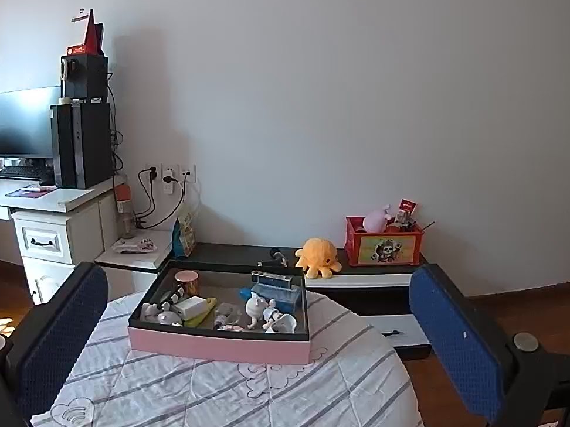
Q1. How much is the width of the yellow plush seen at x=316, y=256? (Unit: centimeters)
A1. I'd say 16 centimetres.

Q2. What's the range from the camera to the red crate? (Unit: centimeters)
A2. Maybe 150 centimetres.

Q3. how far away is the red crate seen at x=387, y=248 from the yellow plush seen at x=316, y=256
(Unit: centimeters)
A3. It comes to 34 centimetres.

